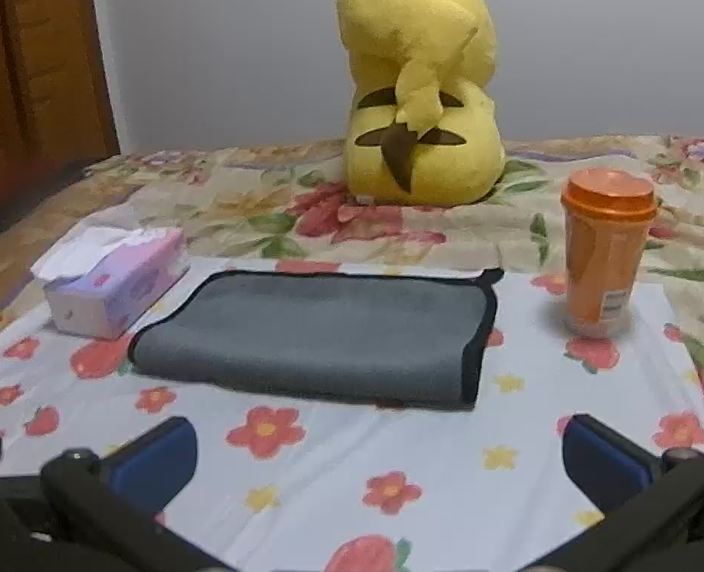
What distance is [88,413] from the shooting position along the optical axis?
416mm

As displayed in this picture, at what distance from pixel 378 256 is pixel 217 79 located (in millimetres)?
1439

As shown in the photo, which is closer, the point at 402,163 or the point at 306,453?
the point at 306,453

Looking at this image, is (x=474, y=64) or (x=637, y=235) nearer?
(x=637, y=235)

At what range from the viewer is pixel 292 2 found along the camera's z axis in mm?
1625

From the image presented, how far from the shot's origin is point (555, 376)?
411 mm

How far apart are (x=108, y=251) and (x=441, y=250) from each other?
38.3 cm

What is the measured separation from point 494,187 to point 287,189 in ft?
1.118

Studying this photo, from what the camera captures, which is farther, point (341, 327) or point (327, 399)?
point (341, 327)

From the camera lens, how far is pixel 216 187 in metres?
0.964

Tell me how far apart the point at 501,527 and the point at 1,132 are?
1085mm

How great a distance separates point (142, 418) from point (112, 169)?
774mm

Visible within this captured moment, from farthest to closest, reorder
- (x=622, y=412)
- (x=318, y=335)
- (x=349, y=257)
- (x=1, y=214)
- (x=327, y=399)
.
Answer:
1. (x=1, y=214)
2. (x=349, y=257)
3. (x=318, y=335)
4. (x=327, y=399)
5. (x=622, y=412)

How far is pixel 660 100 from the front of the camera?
1490 mm

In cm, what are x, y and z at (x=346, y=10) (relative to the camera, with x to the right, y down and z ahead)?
(-1.2, -37.5, 69.1)

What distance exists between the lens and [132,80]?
1.891m

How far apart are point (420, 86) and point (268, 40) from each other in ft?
4.023

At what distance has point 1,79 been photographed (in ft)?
2.867

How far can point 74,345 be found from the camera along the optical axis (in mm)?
511

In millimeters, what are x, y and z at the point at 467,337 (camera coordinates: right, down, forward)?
(94, 42, 445)

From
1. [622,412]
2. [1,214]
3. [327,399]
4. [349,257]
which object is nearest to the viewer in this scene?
[622,412]

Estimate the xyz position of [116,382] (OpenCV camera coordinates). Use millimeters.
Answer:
(-207, 84, 451)

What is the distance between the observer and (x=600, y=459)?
106 millimetres
